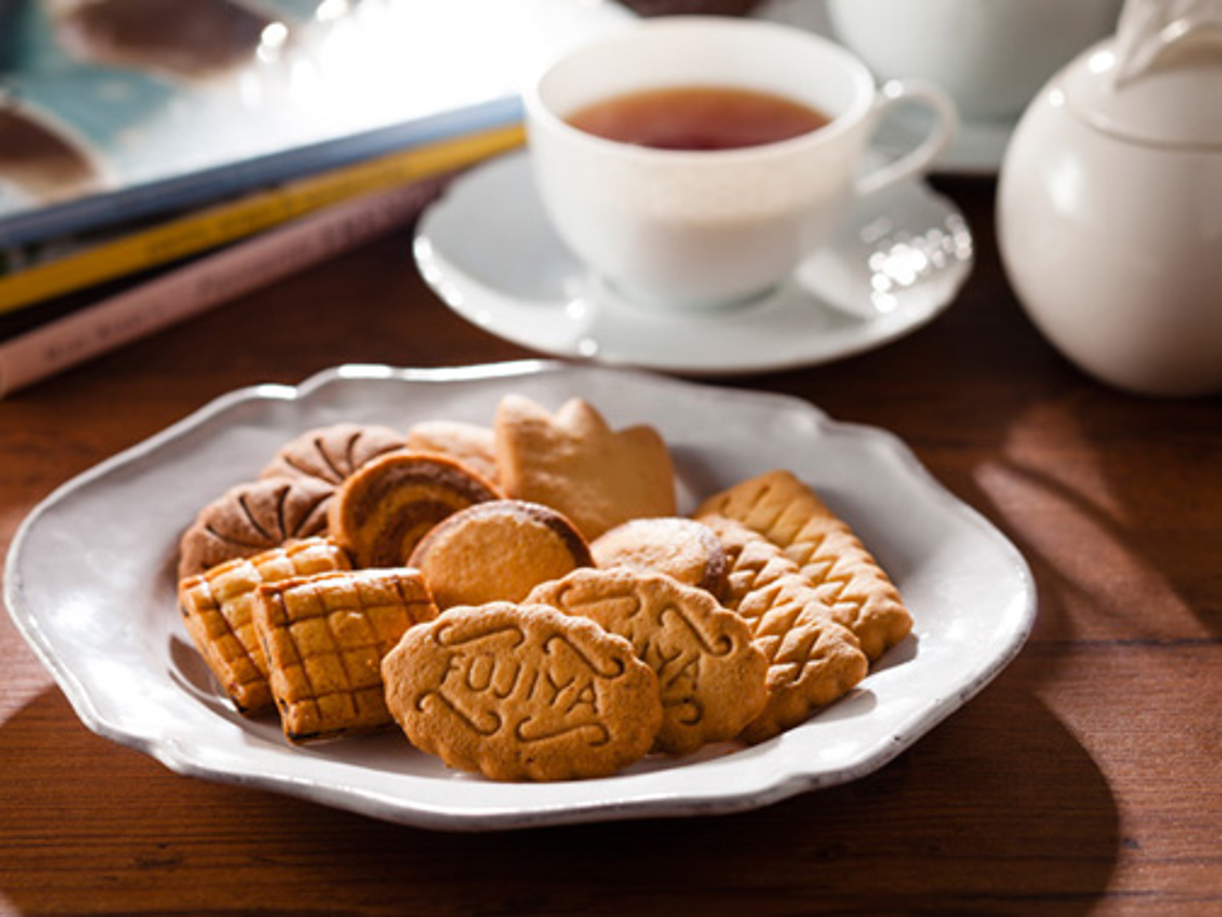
depth from camera for the white teacup located at [714, 192]
[A] 0.339 meters
[B] 1.165 meters
[C] 0.629 meters
[D] 2.159 meters
=> [C] 0.629 meters
Check the length of the white teacup located at [714, 192].
[A] 0.315 meters
[B] 0.111 meters
[C] 0.530 meters
[D] 0.187 meters
=> [B] 0.111 meters
How long is the white saucer located at [750, 338] physically?
[A] 0.542 meters
[B] 0.281 meters
[C] 0.145 meters
=> [C] 0.145 meters
What's the distance to the white saucer located at [750, 338] from the camera position?
[A] 0.314 meters
[B] 0.074 meters
[C] 0.647 meters
[D] 0.152 meters
=> [C] 0.647 meters
